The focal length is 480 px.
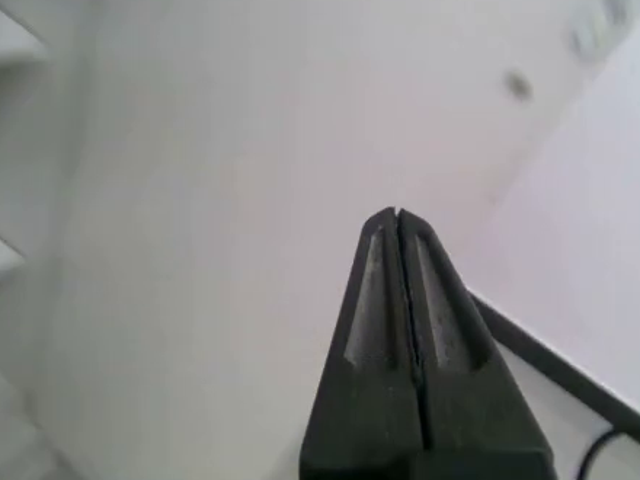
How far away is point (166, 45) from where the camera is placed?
39.0 cm

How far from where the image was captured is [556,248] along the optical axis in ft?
1.775

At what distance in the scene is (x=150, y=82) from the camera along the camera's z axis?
1.296ft

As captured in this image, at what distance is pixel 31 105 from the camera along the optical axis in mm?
397

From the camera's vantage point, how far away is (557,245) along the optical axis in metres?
0.540

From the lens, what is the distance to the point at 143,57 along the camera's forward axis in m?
0.390
